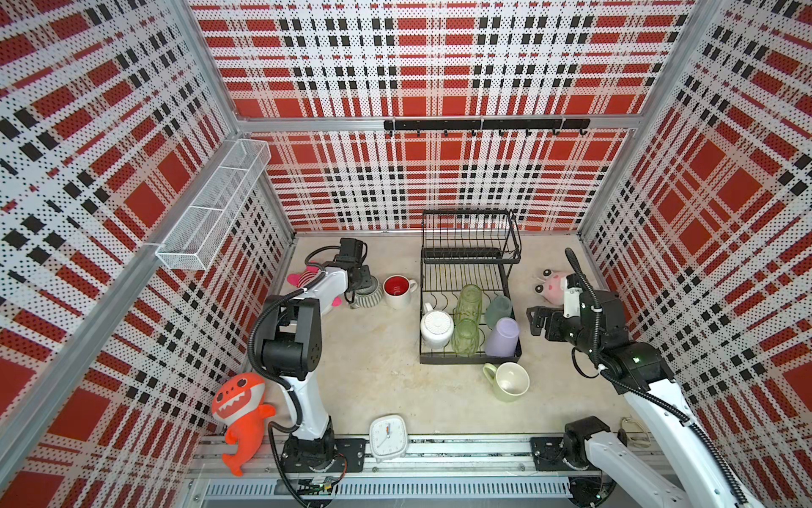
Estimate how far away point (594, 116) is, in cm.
90.9
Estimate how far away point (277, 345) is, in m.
0.522
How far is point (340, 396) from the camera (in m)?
0.852
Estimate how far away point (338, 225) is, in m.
1.272
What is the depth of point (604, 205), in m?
1.123
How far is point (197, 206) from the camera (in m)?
0.724
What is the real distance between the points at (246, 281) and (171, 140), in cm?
44.0
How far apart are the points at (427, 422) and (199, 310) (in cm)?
64.5
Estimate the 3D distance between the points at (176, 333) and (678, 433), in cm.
96.3
